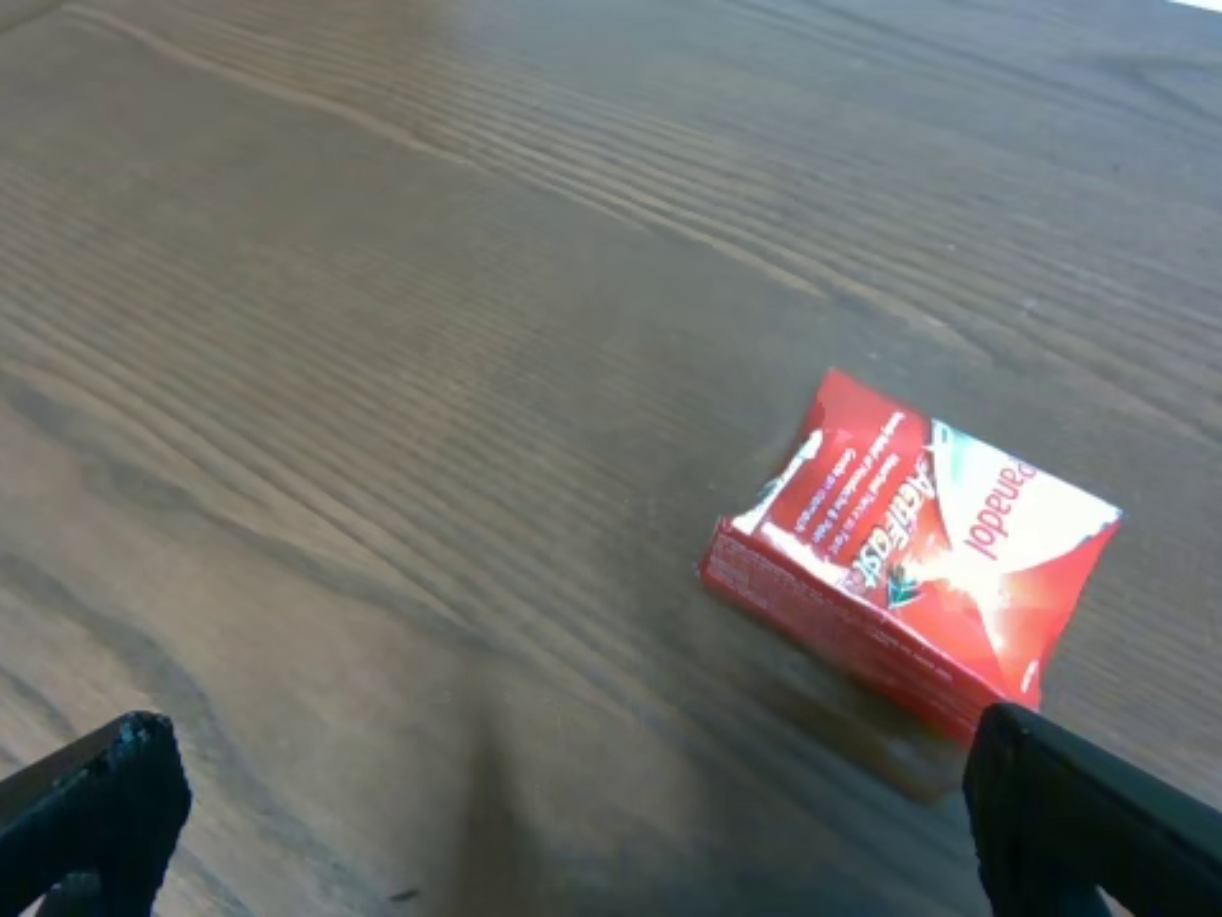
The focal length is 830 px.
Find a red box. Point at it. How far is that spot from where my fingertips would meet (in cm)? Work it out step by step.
Where the fingertips would meet: at (547, 751), depth ~ 9.5 cm
Red box: at (912, 566), depth ~ 20.1 cm
Forward = object depth - fingertip depth = 20.1 - 9.5 = 10.6 cm
Right of the fingertips ~ 8.8 cm
Down from the fingertips ~ -0.8 cm
Distance = sqrt(forward**2 + right**2 + down**2) = sqrt(10.6**2 + 8.8**2 + (-0.8)**2) = 13.8 cm
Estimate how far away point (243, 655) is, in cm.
22.2
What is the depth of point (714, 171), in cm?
35.8
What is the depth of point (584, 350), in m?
0.29
